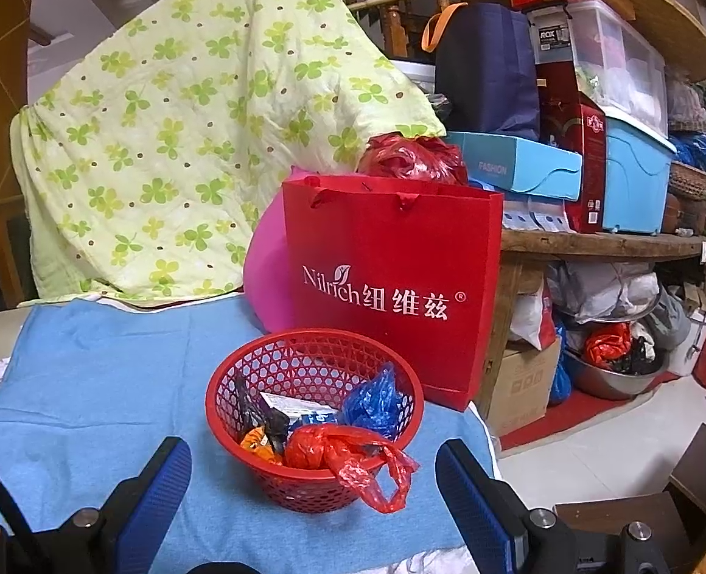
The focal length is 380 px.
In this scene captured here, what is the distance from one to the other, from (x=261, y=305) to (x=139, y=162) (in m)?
0.792

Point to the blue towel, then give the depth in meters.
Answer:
(91, 397), 0.565 meters

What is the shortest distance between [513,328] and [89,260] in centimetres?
129.0

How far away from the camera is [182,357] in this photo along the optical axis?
70.6 centimetres

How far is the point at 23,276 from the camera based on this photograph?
975 mm

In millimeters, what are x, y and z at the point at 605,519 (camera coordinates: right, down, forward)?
(521, 423, 504)

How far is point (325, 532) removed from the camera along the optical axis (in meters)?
0.373

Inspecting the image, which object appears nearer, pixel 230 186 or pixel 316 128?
pixel 316 128

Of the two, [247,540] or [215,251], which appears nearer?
[247,540]

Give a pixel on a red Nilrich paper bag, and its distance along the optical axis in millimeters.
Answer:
(389,281), 517 millimeters

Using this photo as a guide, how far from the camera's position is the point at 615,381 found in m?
1.109

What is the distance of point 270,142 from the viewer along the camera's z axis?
39.89 inches

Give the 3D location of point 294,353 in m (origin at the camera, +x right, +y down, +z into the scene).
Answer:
(-0.081, 0.091, 0.506)

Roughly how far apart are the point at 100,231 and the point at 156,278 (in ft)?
0.916

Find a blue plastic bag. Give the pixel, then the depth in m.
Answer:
(374, 400), 0.386 m

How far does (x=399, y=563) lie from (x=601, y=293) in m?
1.068

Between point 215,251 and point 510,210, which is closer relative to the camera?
point 510,210

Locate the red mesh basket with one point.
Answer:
(313,421)

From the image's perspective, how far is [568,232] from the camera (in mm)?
752

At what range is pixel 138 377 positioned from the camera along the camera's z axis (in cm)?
63.6

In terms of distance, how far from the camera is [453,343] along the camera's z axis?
20.47 inches

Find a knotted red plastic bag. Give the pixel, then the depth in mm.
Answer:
(341, 455), 309 mm
